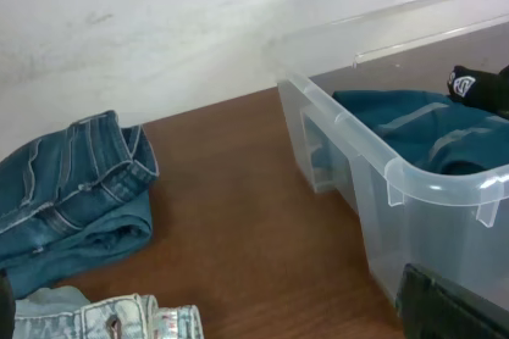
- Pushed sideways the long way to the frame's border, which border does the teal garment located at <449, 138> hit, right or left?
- Left.
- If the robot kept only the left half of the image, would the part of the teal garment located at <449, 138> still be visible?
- No.
